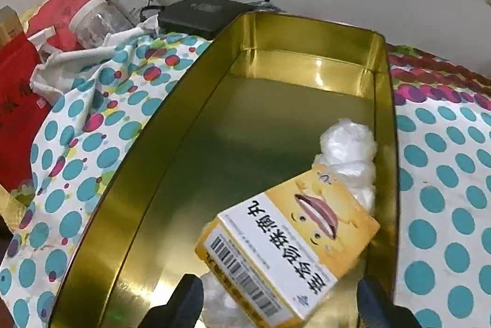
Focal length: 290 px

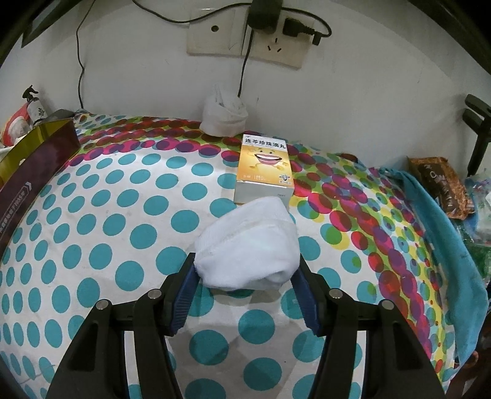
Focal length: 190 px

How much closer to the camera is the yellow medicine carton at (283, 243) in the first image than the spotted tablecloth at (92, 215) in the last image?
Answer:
2.8 centimeters
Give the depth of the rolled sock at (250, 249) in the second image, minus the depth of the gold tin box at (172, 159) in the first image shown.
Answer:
-11.7 centimeters
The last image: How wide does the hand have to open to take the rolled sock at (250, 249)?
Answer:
6.0 centimeters
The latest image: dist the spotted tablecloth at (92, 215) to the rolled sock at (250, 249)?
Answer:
16.0 centimeters
